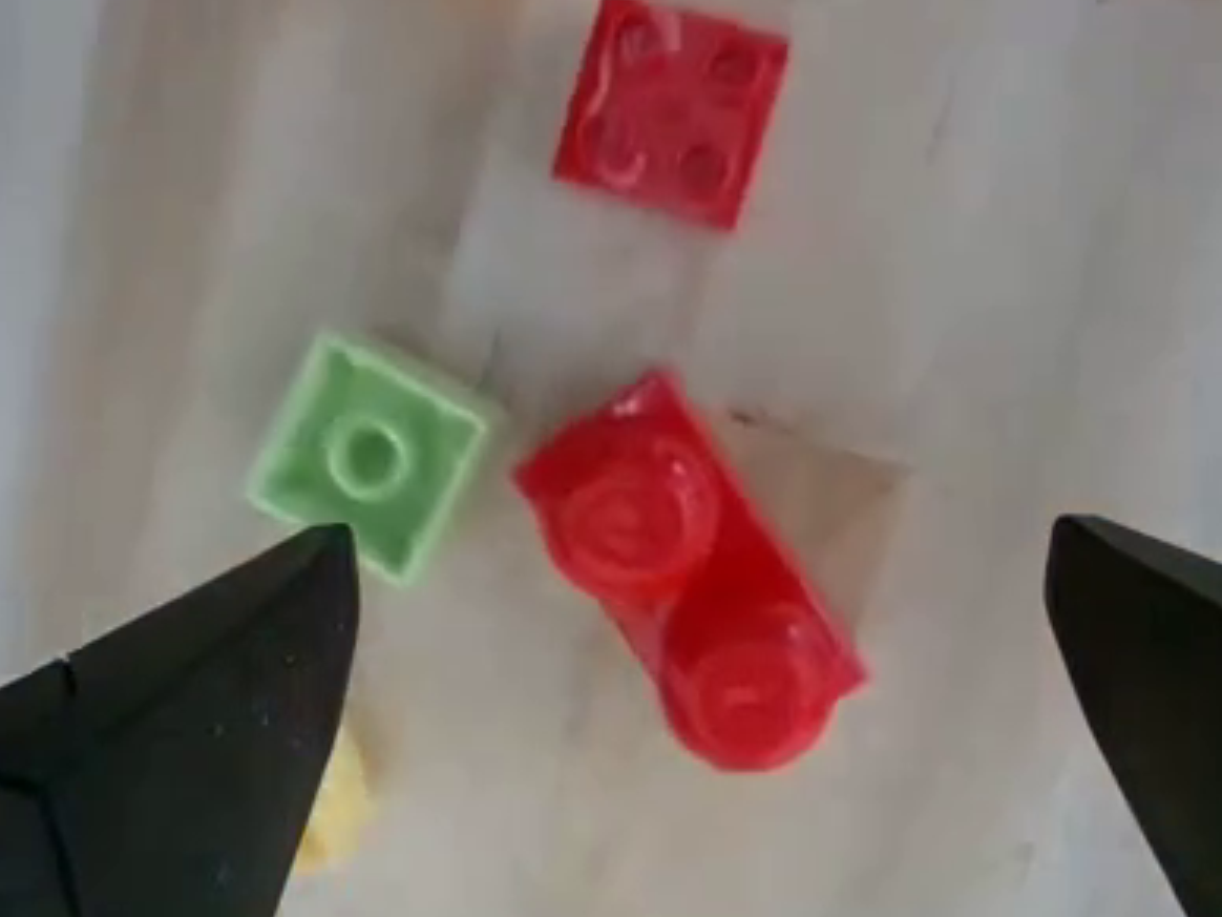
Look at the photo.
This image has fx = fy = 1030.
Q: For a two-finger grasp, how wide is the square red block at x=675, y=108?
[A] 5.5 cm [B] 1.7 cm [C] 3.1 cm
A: C
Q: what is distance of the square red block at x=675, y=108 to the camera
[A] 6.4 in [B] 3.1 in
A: A
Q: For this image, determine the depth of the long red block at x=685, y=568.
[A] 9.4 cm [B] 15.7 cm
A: B
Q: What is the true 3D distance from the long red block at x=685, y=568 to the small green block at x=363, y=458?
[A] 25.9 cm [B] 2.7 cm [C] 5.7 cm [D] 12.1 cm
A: C
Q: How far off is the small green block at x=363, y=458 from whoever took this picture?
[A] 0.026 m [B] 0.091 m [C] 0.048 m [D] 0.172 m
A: D
